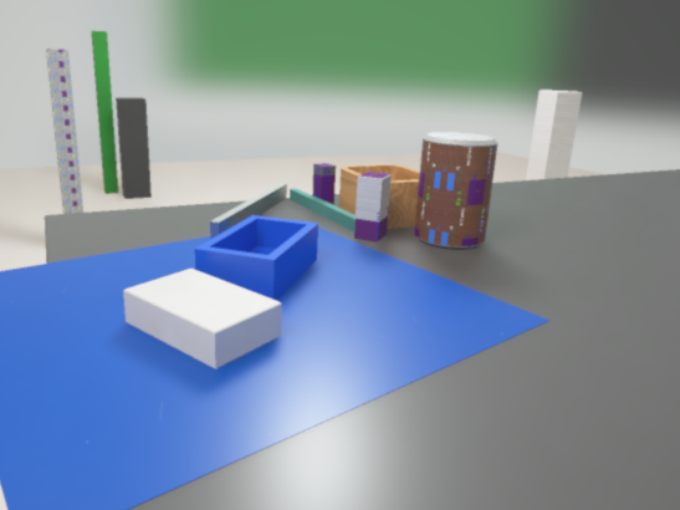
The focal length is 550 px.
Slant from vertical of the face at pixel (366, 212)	0°
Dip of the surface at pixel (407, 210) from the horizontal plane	90°
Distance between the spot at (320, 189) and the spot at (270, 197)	6.3 cm
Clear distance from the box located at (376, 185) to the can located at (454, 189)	2.9 cm
